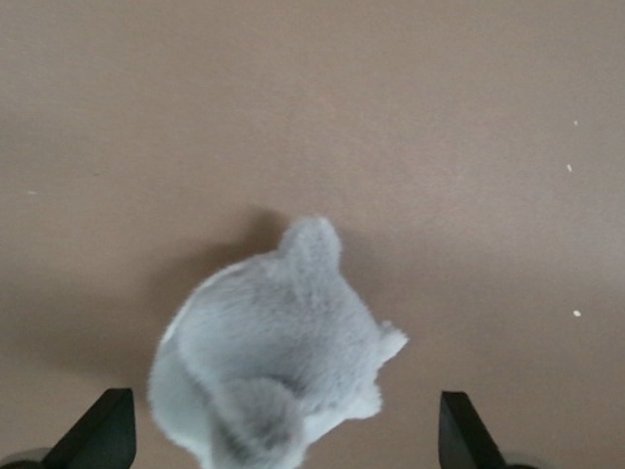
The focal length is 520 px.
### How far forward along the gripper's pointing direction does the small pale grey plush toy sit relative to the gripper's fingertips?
roughly 0.022 meters

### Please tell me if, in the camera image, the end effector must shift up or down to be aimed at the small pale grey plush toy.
up

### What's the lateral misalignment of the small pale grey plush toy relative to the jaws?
left: 0.007 meters

